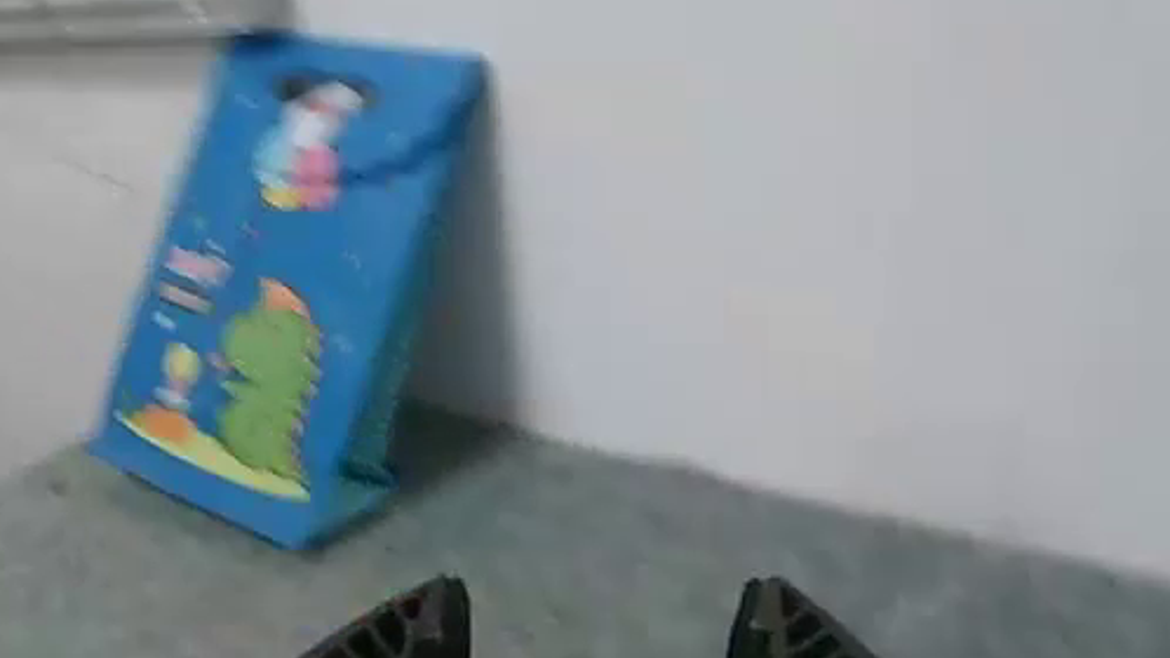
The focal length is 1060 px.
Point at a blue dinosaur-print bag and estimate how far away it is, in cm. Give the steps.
Pixel: (290, 285)
Opposite edges: (224, 519), (371, 45)
Span in the image = √((371 - 224)² + (519 - 45)²) = 496 px
Real span ≈ 26.2 cm
Depth = focal length · real span / span in the image = 1060 · 26.2 / 496 = 56.0 cm
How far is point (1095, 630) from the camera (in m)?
0.42
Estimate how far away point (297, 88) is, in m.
0.59
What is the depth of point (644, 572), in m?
0.48
